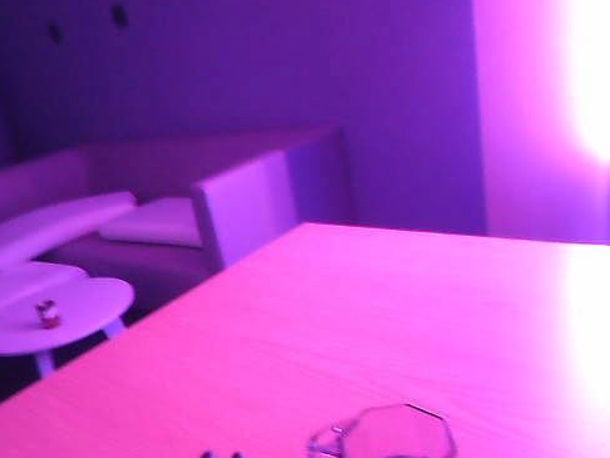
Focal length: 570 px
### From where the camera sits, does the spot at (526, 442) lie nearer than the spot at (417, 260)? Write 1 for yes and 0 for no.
1

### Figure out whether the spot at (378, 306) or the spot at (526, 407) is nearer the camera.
the spot at (526, 407)

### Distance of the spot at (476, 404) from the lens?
~570 millimeters

